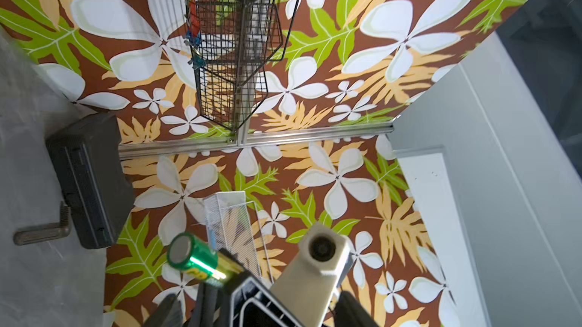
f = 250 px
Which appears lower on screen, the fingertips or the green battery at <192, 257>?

The fingertips

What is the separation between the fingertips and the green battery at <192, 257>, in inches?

Roughly 1.2 inches

